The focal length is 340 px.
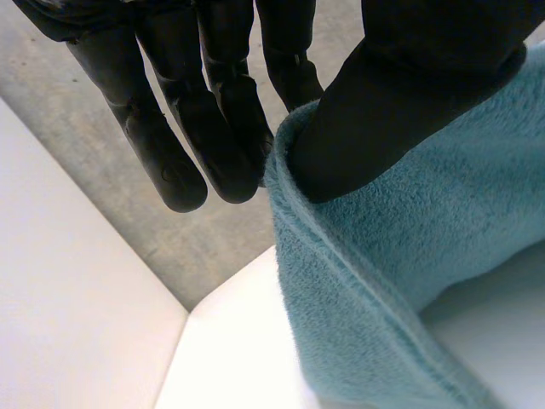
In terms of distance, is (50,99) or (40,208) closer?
(40,208)

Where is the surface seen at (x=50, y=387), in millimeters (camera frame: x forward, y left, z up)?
(320, 215, -174)

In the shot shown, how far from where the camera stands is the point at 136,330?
0.490m

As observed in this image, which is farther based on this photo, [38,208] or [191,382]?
[38,208]

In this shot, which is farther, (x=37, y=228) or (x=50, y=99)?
(x=50, y=99)

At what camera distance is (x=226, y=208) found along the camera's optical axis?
661 mm

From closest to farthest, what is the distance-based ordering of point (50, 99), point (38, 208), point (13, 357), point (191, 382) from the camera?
point (13, 357), point (191, 382), point (38, 208), point (50, 99)

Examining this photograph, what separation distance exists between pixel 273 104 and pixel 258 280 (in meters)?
0.328

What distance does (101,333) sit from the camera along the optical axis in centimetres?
42.5

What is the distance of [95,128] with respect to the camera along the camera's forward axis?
2.036 ft

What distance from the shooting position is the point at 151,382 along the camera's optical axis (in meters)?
0.438

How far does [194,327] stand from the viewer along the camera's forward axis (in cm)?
56.9

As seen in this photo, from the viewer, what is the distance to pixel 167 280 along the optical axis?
2.216 ft

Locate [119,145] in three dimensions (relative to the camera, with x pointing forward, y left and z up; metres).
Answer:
(0.628, 0.290, 0.117)

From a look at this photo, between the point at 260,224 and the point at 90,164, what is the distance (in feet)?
1.124

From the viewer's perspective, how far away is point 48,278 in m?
0.412

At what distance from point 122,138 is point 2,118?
0.601 feet

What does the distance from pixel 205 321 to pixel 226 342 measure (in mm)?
139

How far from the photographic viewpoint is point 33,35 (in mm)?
589

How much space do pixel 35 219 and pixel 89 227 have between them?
0.359 feet

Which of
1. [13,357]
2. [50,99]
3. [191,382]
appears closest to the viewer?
[13,357]

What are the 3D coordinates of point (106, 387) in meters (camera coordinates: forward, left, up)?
(0.374, 0.188, -0.204)

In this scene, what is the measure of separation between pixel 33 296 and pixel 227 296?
29.0 centimetres
